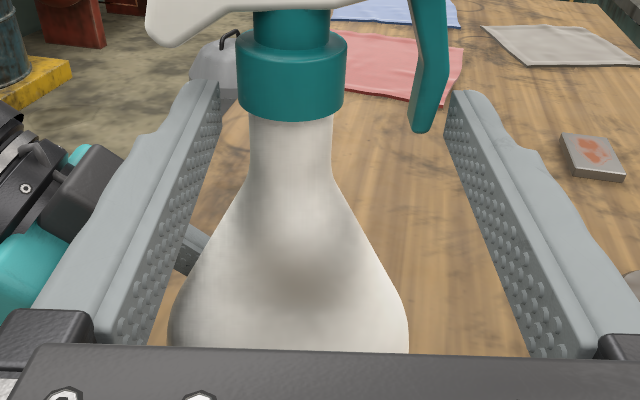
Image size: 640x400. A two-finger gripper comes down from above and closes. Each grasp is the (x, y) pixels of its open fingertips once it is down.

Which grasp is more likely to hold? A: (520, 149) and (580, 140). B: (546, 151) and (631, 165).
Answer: B

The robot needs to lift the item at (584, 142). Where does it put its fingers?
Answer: [[554, 154], [625, 163]]

